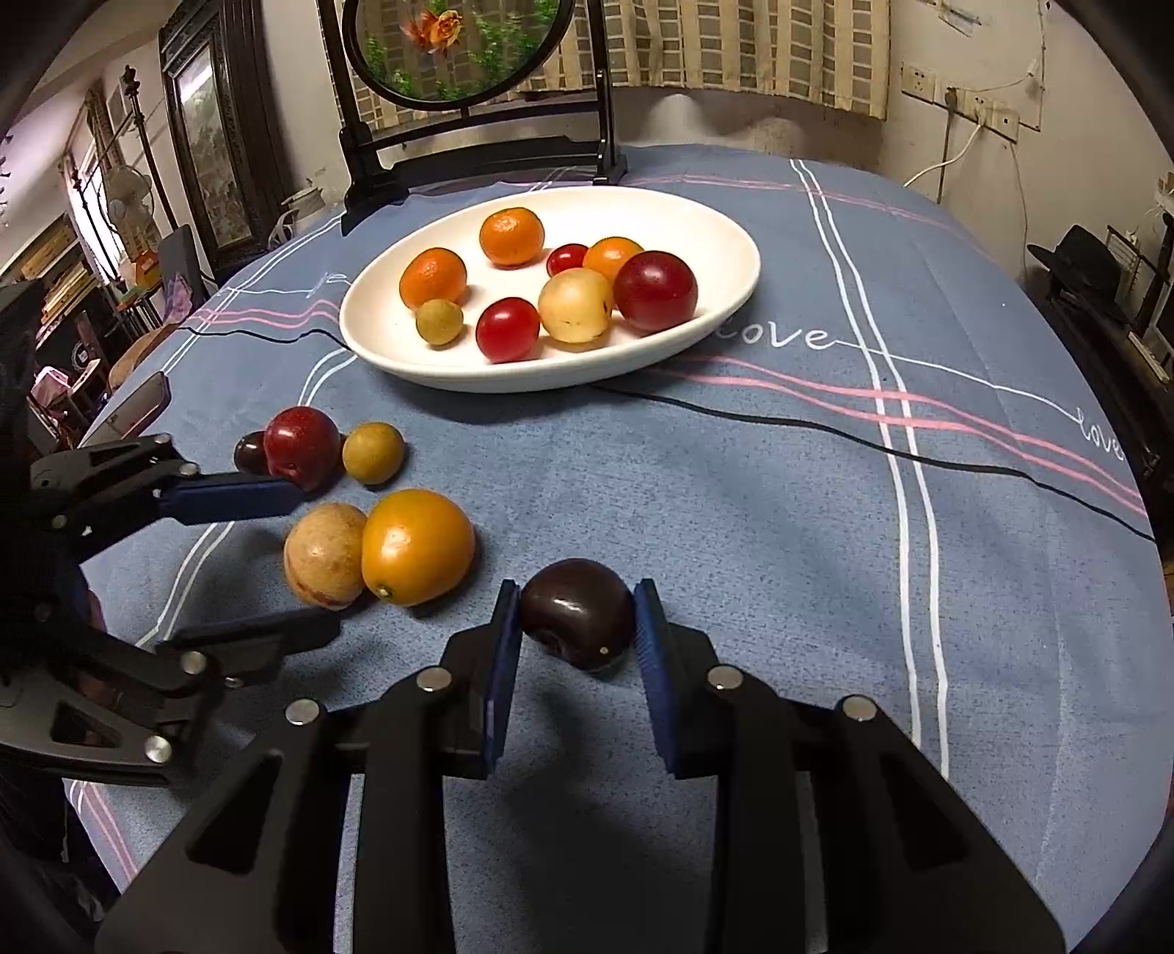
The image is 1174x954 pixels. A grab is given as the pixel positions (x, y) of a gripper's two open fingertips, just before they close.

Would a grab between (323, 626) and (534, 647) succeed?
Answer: No

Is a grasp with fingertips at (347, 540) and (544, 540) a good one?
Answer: Yes

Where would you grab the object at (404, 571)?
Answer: [[337, 578], [544, 534]]

